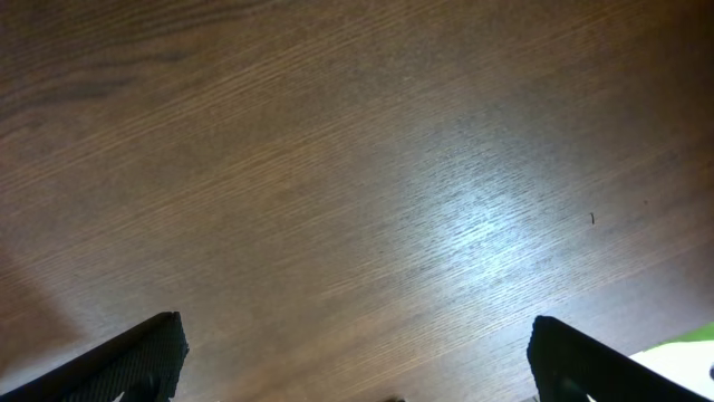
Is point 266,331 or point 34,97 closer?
point 34,97

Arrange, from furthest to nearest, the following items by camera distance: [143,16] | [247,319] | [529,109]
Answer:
[247,319]
[529,109]
[143,16]

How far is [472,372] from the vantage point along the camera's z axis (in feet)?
1.040

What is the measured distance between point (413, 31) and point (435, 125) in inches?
2.36

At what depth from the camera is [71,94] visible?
21.3 cm

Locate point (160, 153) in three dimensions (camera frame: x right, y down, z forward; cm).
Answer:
(-12.3, -2.9, 22.9)

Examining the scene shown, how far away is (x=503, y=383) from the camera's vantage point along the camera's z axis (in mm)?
325

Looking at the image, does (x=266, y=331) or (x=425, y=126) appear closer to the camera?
(x=425, y=126)

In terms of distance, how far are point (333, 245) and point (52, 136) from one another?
18.8 cm

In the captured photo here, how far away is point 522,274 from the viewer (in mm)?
288

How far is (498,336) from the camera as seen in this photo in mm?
307

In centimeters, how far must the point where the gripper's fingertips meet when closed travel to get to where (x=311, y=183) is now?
16.0

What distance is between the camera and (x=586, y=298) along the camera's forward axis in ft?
0.995

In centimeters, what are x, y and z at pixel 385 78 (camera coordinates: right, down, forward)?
(2.0, -7.6, 22.8)

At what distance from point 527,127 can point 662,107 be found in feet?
0.329

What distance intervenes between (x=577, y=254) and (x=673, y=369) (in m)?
0.180

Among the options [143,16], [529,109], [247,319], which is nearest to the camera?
[143,16]

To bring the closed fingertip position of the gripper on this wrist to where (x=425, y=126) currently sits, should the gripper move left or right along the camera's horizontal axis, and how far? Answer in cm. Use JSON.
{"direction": "right", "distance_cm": 4.8}

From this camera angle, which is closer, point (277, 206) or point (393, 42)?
point (393, 42)

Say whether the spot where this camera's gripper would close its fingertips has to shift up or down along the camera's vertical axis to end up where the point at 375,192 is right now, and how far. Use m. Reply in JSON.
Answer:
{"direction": "up", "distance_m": 0.040}

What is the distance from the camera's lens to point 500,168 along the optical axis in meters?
0.256

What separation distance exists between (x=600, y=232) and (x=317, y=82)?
0.806 ft

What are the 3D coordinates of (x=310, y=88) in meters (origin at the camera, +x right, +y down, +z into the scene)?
(-0.027, -0.069, 0.226)

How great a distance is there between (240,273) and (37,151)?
14.6 centimetres

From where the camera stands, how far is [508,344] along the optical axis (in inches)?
12.22

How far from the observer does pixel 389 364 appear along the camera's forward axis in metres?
0.304

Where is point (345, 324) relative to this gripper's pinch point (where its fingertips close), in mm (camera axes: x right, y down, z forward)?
(-7, 64, 191)
